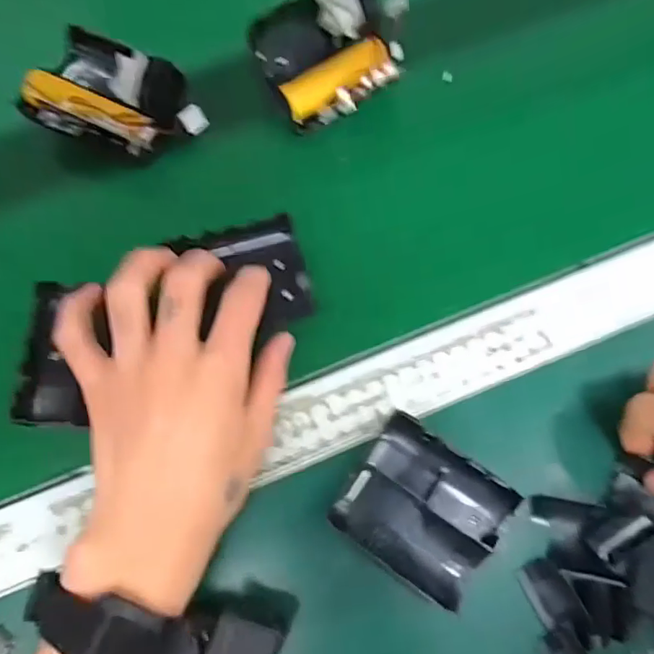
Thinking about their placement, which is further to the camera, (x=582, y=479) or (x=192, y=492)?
(x=582, y=479)

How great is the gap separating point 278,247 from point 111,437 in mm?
144

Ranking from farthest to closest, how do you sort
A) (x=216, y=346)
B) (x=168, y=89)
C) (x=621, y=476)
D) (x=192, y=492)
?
(x=168, y=89), (x=621, y=476), (x=216, y=346), (x=192, y=492)

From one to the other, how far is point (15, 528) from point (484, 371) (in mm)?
270

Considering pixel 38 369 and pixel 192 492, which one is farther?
pixel 38 369

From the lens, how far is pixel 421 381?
1.005 feet

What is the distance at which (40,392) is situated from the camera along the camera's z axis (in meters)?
0.290

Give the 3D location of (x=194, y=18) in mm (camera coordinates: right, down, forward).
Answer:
(-158, -367, 674)

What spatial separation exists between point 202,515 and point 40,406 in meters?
0.121

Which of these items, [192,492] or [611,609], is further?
[611,609]

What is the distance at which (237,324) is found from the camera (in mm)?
267

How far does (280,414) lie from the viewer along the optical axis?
30.0cm

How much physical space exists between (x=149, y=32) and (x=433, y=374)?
1.890 ft

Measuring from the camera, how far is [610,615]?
0.872ft

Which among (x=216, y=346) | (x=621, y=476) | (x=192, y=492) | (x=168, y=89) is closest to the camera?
(x=192, y=492)

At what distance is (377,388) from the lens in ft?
1.009

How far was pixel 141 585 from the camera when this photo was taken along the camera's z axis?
0.727 ft

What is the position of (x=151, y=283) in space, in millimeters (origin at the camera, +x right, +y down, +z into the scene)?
(-87, -21, 271)

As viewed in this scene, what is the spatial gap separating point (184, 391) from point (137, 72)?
208mm

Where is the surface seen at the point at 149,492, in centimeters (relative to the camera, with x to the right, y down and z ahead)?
(-7.8, 7.3, 23.3)

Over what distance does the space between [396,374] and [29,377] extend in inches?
7.85

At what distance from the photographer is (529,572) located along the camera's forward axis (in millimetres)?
272

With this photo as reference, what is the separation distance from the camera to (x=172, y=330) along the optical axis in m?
0.258
